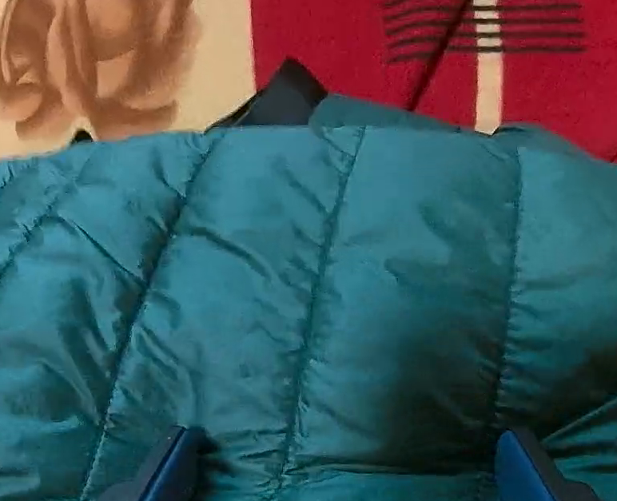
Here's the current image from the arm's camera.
- the point at (330, 251) camera distance: 13 cm.
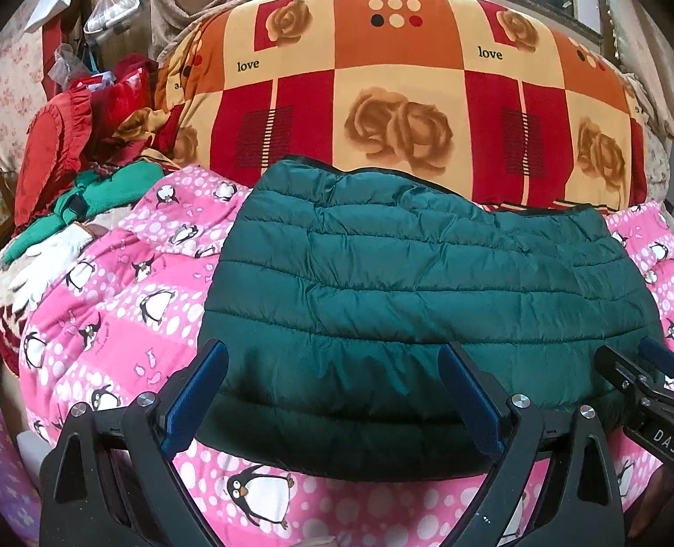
- the point at (260, 339) camera distance: 15 cm.
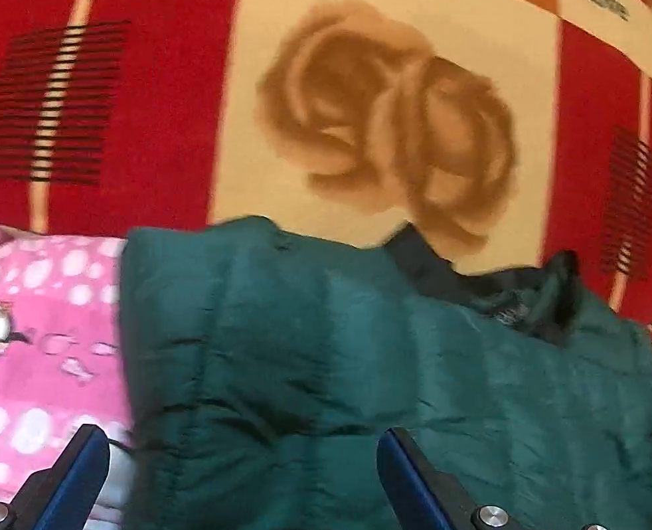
- the point at (103, 1) camera distance: 24 cm.
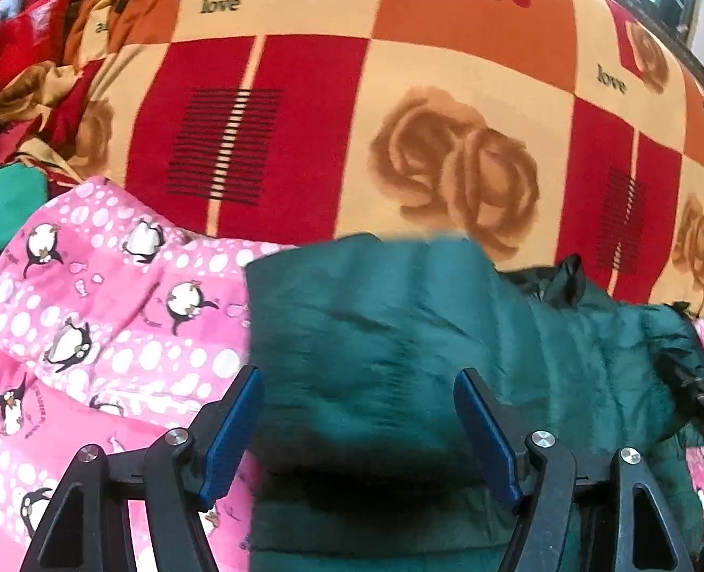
- the point at (302, 470) camera distance: 15 cm.
